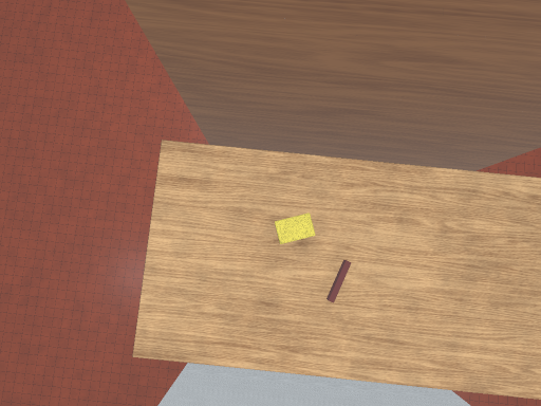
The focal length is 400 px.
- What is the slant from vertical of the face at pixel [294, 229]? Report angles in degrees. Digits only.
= 90
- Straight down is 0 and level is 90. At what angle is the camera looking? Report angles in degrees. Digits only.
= 6
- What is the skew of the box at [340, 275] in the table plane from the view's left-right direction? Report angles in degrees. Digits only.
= 65
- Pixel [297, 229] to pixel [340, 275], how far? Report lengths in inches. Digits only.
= 6.1
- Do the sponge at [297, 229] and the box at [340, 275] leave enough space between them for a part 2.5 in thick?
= yes
